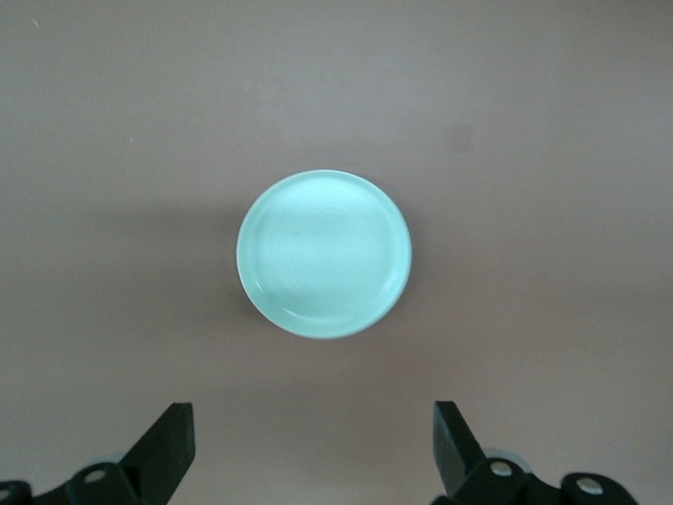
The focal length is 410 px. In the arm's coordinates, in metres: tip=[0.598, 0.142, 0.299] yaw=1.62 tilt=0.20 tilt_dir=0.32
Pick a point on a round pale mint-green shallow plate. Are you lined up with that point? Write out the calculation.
Round pale mint-green shallow plate: at (323, 246)
Going straight down, the gripper lands at: (315, 241)
Error right in the picture ~ 0.009 m
Error up in the picture ~ -0.006 m
Picture right, in the arm's axes = (cos(yaw), sin(yaw)) = (cos(1.62), sin(1.62)) = (-0.049, 0.999)
Picture up, in the arm's axes = (-sin(yaw), cos(yaw)) = (-0.999, -0.049)
Move = error right * picture right + error up * picture up = 0.009 * (-0.049, 0.999) + (-0.006) * (-0.999, -0.049) = (0.006, 0.009) m
Goal = tip + move = (0.598, 0.142) + (0.006, 0.009) = (0.604, 0.151) m
Length of the move = sqrt(0.006**2 + 0.009**2) = 0.011 m
Lined up (within 0.02 m)? 0.011 < 0.02, so yes
